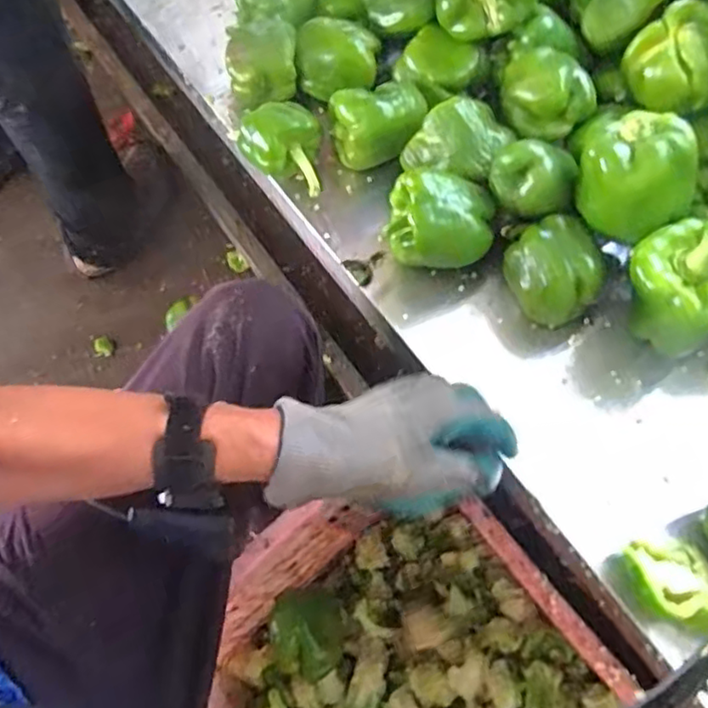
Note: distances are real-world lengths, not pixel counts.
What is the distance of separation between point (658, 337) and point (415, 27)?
352 mm

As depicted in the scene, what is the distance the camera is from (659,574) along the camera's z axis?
1.398ft

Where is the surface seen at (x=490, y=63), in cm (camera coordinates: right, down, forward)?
(13.0, -27.9, 59.6)

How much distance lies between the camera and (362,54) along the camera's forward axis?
589mm

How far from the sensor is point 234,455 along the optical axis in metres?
0.378

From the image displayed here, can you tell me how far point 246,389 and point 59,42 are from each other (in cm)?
47.5

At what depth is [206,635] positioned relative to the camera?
0.463 m

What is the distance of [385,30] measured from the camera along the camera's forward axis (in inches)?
23.43

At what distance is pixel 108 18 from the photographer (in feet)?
3.762

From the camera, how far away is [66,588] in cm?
42.7

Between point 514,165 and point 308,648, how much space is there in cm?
47.8

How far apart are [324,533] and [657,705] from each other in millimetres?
337

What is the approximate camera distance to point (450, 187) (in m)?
0.502

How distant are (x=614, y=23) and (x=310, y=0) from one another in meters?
0.294

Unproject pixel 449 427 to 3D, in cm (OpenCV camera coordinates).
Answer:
(5.8, 4.4, 40.1)

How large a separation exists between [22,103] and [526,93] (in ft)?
1.780

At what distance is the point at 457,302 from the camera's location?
1.842 feet

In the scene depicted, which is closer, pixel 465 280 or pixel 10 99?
pixel 465 280

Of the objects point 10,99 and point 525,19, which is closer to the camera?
point 525,19

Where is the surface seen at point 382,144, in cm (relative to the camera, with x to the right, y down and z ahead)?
(2.5, -19.4, 57.7)
